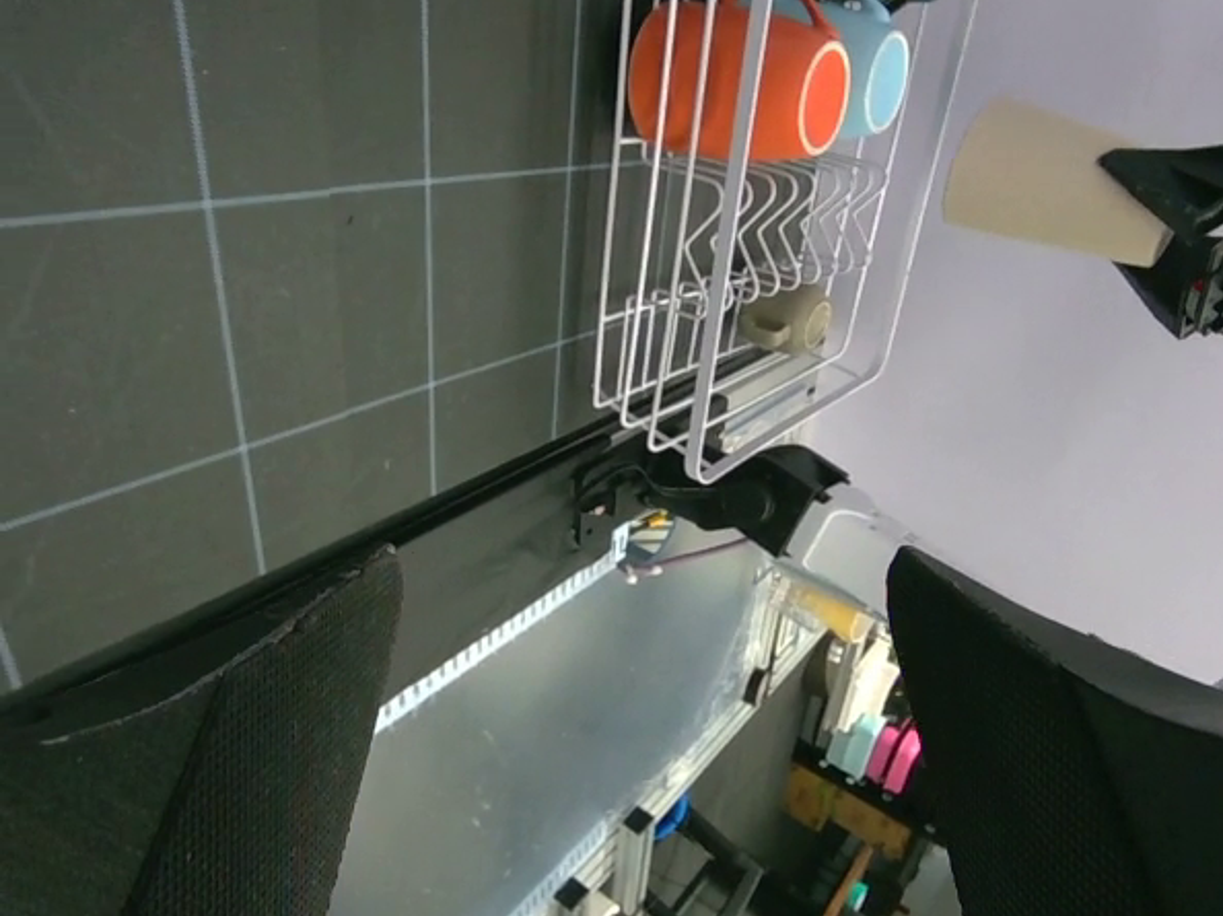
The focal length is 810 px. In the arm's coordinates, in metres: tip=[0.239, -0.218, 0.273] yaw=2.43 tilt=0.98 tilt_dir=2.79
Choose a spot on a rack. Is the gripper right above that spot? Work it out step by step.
Rack: pixel (721, 248)
Where the gripper would land: (25, 272)
Error right in the image ≈ 0.279 m
Error up in the image ≈ -0.046 m, ignoring height (the point only appears above the landing spot because of the viewpoint)
Image right, in the arm's axes = (cos(yaw), sin(yaw)) = (cos(2.43), sin(2.43)) = (-0.757, 0.653)
Image up, in the arm's axes = (-sin(yaw), cos(yaw)) = (-0.653, -0.757)
Move = error right × image right + error up × image up = 0.279 × (-0.757, 0.653) + (-0.046) × (-0.653, -0.757) = (-0.181, 0.217) m
Target = tip + move = (0.239, -0.218) + (-0.181, 0.217) = (0.058, -0.001) m
Distance to move = √((-0.181)² + 0.217²) = 0.283 m
Lined up (within 0.02 m)? 0.283 ≥ 0.02, so no
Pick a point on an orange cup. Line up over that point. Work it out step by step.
Orange cup: pixel (808, 73)
Where the gripper would land: (25, 272)
Error right in the image ≈ 0.316 m
Error up in the image ≈ 0.040 m
Image right, in the arm's axes = (cos(yaw), sin(yaw)) = (cos(2.43), sin(2.43)) = (-0.757, 0.653)
Image up, in the arm's axes = (-sin(yaw), cos(yaw)) = (-0.653, -0.757)
Move = error right × image right + error up × image up = 0.316 × (-0.757, 0.653) + 0.040 × (-0.653, -0.757) = (-0.265, 0.176) m
Target = tip + move = (0.239, -0.218) + (-0.265, 0.176) = (-0.026, -0.042) m
Distance to move = √((-0.265)² + 0.176²) = 0.318 m
Lined up before the move (within 0.02 m)? 0.318 ≥ 0.02, so no
